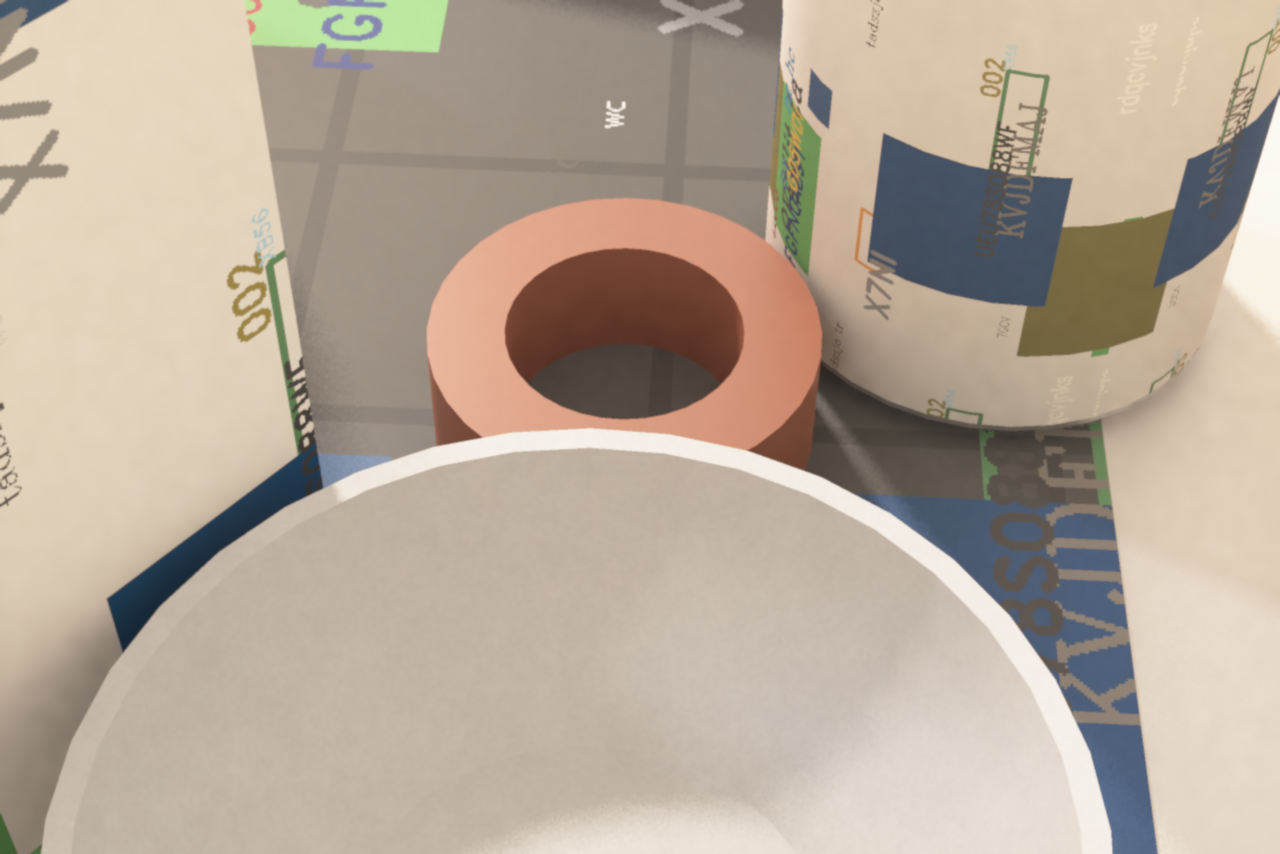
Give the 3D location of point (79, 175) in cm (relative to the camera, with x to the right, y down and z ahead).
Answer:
(-5.2, -2.3, 19.2)

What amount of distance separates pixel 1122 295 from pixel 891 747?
0.070 metres

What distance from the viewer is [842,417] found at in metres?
0.291

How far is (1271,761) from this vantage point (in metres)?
0.254

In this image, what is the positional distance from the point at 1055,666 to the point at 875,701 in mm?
35

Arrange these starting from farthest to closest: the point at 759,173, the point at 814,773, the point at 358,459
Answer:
the point at 759,173, the point at 358,459, the point at 814,773

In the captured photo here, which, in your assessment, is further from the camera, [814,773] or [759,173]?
[759,173]

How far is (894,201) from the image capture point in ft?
0.858

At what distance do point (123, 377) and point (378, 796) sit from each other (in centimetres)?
6.1

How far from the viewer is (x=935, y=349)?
275 millimetres

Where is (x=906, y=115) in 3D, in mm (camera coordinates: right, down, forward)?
(32, -38, 251)

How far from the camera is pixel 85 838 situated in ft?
0.689

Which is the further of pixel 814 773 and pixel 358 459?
pixel 358 459

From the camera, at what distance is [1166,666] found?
264mm

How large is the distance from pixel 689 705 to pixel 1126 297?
78mm

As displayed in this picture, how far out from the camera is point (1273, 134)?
0.334 m

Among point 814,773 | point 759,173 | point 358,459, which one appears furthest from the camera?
point 759,173

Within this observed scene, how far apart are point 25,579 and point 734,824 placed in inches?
3.36

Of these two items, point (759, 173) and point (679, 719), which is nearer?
point (679, 719)

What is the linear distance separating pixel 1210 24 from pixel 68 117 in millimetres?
128

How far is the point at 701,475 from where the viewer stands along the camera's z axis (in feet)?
0.796

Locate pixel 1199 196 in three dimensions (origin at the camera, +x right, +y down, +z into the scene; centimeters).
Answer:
(7.0, -2.9, 26.0)

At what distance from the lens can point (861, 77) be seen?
0.253m
